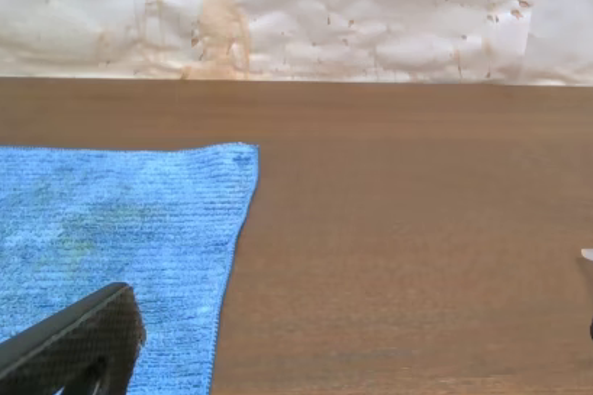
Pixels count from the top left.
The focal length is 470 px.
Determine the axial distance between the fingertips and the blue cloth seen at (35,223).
8.0 inches.
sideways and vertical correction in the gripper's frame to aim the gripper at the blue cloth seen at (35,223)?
10.2 inches left, 5.7 inches down.
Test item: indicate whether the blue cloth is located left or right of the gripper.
Left.
